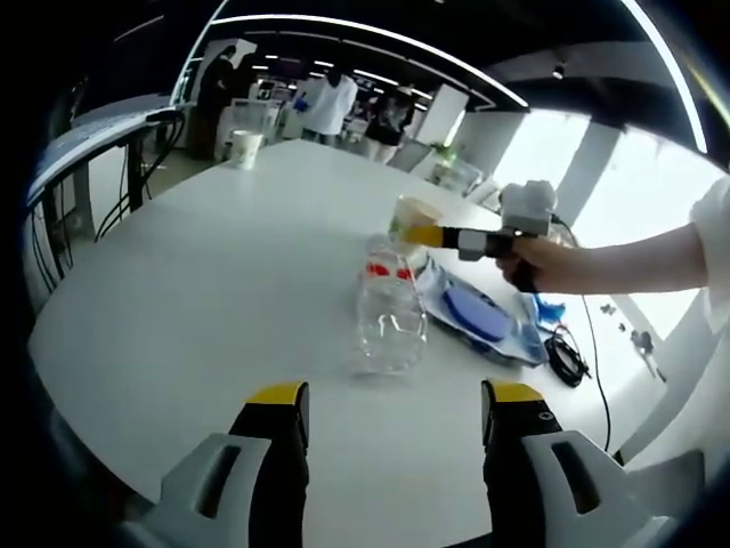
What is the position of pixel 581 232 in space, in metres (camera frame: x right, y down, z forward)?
(2.226, -0.571, 2.098)

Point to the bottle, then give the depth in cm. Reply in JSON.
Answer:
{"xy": [388, 308], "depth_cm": 19.4}

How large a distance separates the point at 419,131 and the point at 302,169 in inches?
208.36

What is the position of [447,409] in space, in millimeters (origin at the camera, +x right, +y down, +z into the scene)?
(52, 111, 186)

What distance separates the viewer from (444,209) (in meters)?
0.743

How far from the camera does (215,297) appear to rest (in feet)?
0.584

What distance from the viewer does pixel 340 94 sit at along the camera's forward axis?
5.169 feet

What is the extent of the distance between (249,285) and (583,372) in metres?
0.507

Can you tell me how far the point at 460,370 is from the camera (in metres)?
0.229

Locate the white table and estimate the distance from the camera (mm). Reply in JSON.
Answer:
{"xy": [205, 285], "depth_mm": 181}

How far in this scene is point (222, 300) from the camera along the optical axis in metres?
0.180

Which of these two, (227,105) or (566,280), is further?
(227,105)

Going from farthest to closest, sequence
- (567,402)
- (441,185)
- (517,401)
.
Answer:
1. (441,185)
2. (567,402)
3. (517,401)

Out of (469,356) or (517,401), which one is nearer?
(517,401)

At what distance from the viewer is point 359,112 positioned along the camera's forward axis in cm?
281.4

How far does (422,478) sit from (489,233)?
0.255 meters

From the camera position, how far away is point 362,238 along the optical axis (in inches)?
14.54

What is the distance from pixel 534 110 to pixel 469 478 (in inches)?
198.97

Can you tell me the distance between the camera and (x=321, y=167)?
624 mm
